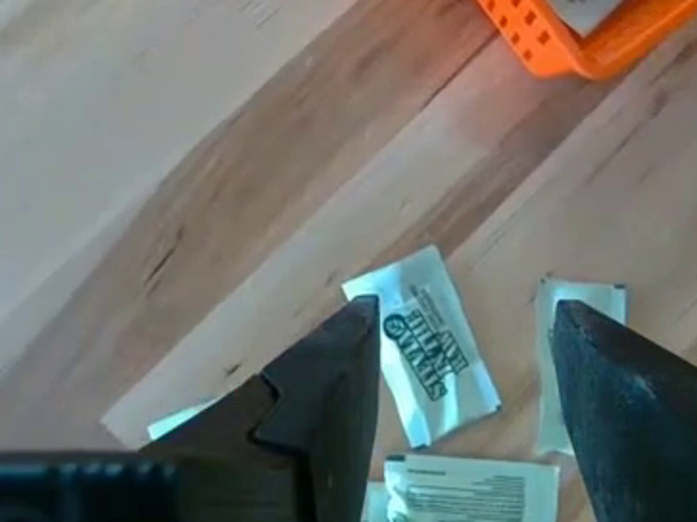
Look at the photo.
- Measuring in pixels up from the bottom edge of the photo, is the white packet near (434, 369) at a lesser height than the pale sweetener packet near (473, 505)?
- No.
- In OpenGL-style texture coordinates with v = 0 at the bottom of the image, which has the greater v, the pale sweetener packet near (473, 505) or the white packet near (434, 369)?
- The white packet.
